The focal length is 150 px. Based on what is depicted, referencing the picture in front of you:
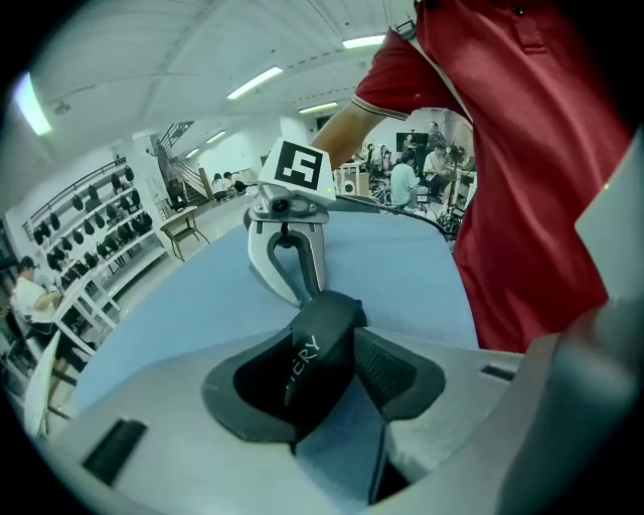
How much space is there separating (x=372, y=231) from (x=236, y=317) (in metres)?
0.329

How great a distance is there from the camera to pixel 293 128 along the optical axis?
12.530 feet

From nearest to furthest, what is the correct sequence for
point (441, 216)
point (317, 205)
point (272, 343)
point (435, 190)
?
point (272, 343)
point (317, 205)
point (441, 216)
point (435, 190)

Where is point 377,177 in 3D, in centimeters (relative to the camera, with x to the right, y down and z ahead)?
(151.6, -212.2, 375.1)

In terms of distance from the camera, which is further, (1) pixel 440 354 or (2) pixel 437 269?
(2) pixel 437 269

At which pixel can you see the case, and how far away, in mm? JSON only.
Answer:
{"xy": [321, 364], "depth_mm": 86}

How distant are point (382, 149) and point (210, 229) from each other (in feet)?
15.831

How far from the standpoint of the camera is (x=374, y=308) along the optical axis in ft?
0.614

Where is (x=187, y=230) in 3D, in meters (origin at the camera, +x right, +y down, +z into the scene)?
(-2.371, -0.428, 2.147)

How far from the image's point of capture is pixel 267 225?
167 millimetres

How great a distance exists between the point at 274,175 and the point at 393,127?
18.728 ft

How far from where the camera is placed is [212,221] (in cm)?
319.3

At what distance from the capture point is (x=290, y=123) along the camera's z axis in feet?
12.025

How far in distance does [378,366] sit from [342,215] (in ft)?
1.412

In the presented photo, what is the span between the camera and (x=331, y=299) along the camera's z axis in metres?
0.114

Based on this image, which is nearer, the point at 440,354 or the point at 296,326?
the point at 440,354

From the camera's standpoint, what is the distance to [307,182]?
6.46 inches

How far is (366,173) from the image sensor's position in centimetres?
309.3
